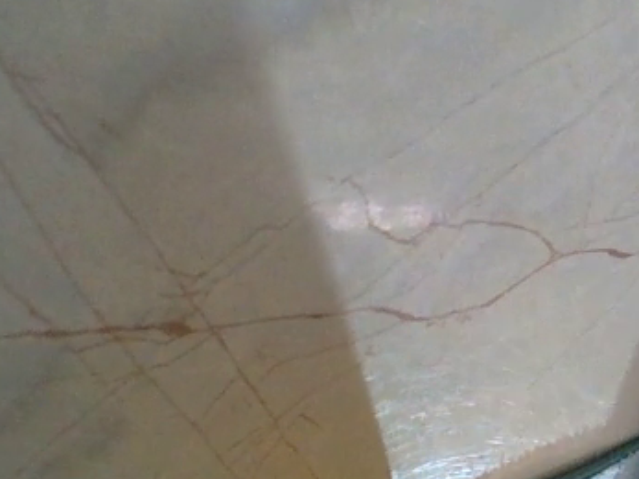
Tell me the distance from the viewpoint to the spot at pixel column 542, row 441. 9.3cm
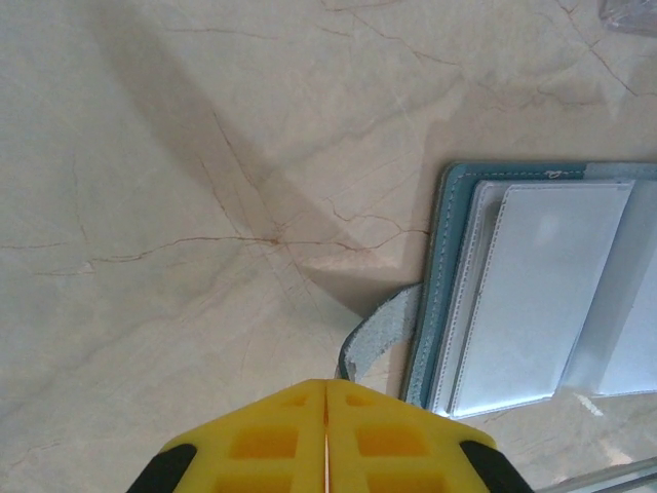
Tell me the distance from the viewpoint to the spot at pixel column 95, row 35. 8.2cm
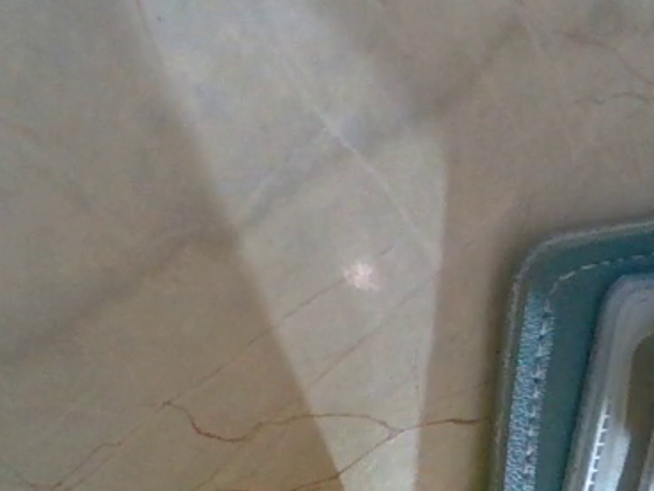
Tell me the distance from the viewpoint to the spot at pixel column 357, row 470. 8.4cm
